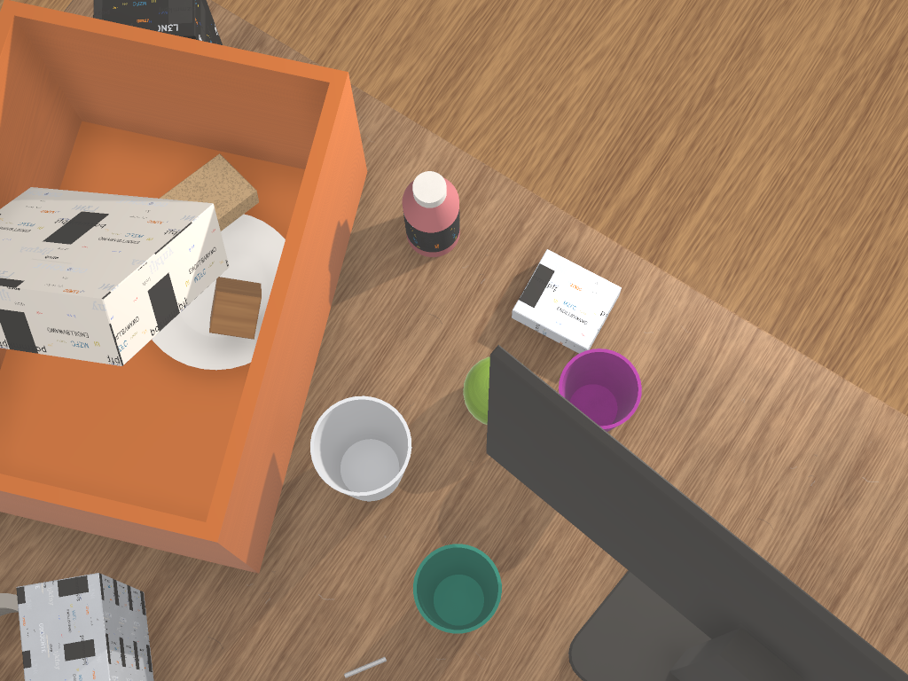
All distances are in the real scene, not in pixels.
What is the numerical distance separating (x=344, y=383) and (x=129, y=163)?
0.308 m

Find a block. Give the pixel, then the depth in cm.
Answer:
(235, 308), 131.3 cm

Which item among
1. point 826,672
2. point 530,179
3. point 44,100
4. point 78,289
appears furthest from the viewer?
point 530,179

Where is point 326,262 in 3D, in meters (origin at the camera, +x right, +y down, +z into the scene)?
(-0.114, -0.070, 1.298)

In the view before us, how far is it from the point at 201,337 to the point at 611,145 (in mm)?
1225

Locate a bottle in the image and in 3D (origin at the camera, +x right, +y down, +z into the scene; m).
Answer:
(431, 215), at (-0.020, -0.112, 1.296)

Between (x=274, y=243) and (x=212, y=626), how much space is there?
1.183 ft

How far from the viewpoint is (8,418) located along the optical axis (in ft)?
4.422

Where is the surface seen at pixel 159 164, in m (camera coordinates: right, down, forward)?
(-0.288, -0.172, 1.413)

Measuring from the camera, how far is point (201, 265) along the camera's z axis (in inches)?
46.61

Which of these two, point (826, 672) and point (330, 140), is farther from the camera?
point (330, 140)

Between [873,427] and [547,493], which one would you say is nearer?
[547,493]

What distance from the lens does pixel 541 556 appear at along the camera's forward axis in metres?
1.310

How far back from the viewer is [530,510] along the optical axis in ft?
4.335

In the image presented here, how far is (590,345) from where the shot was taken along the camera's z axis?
1.335 m

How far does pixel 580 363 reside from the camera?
50.84 inches

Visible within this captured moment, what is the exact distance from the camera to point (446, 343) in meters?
1.364

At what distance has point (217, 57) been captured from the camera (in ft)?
3.950

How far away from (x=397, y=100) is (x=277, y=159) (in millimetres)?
1085
